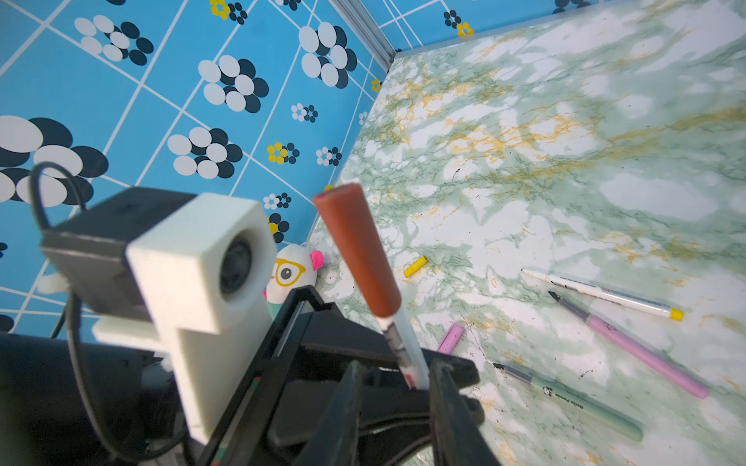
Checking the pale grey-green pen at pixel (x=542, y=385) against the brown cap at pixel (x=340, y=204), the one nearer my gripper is the brown cap.
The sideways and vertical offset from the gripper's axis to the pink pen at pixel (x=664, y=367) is 23 centimetres right and 10 centimetres down.
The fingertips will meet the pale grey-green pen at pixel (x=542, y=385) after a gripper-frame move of 15 centimetres right, 15 centimetres down and 10 centimetres forward.
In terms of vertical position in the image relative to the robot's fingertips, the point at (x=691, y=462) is further down.
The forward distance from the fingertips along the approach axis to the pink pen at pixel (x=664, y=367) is 8 centimetres.
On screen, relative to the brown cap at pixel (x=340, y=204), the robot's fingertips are lower.
